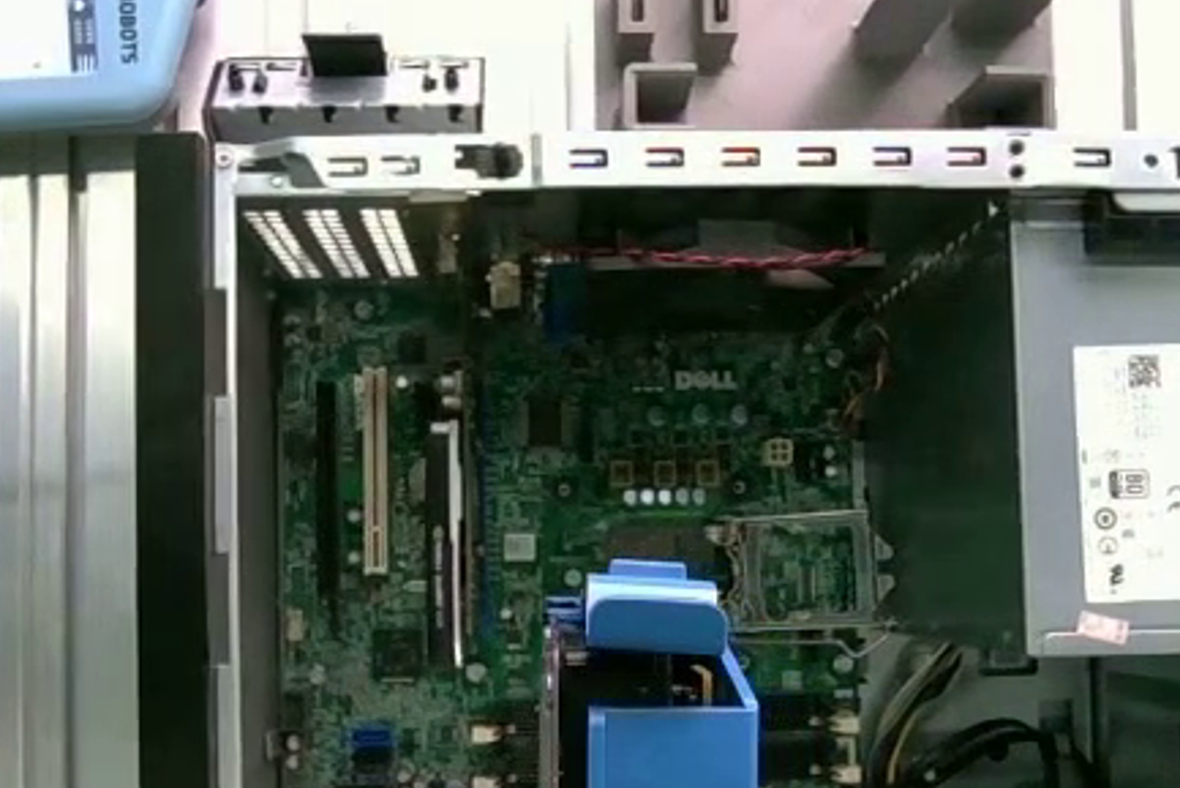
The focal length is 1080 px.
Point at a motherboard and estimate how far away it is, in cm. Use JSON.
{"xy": [434, 497], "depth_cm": 38.8}
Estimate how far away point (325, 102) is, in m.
0.345
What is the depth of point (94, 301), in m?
0.472
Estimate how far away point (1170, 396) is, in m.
0.326
